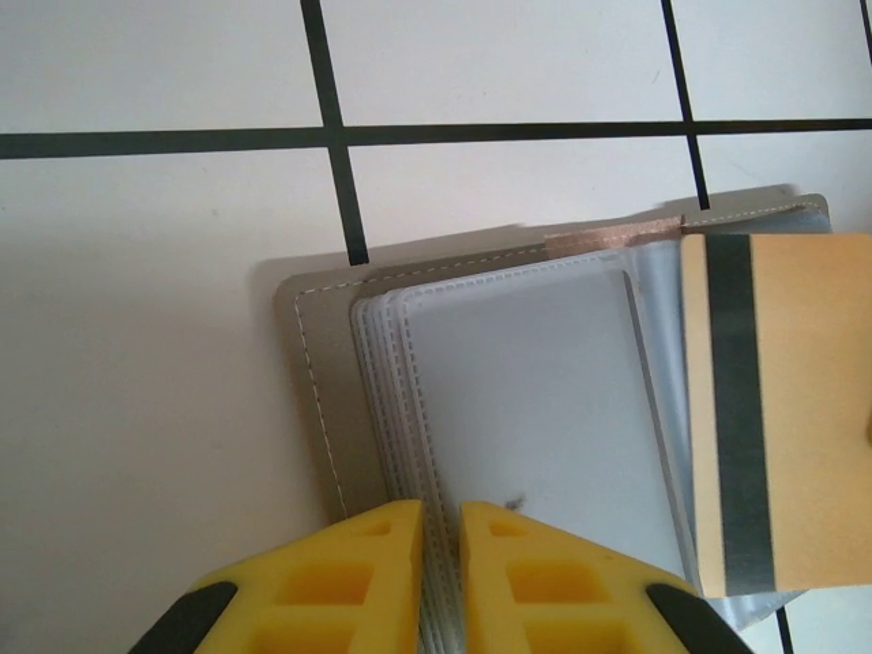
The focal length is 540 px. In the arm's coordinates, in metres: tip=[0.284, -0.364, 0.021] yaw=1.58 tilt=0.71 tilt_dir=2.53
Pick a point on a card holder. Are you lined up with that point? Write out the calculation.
Card holder: at (316, 383)
Spot straight below the gripper: (441, 526)
Error right in the image ≈ -0.020 m
Error up in the image ≈ 0.025 m
Image right, in the arm's axes = (cos(yaw), sin(yaw)) = (cos(1.58), sin(1.58)) = (-0.009, 1.000)
Image up, in the arm's axes = (-sin(yaw), cos(yaw)) = (-1.000, -0.009)
Move = error right * image right + error up * image up = -0.020 * (-0.009, 1.000) + 0.025 * (-1.000, -0.009) = (-0.025, -0.020) m
Goal = tip + move = (0.284, -0.364) + (-0.025, -0.020) = (0.259, -0.384) m
Distance to move = sqrt((-0.025)^2 + (-0.020)^2) = 0.032 m
Lined up (within 0.02 m)? 0.032 >= 0.02, so no
